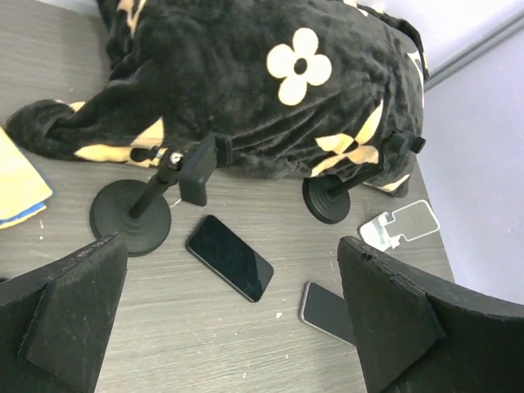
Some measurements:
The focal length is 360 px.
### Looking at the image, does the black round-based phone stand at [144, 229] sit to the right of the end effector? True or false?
false

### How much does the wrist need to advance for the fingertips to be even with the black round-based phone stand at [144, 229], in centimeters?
Close to 20 centimeters.

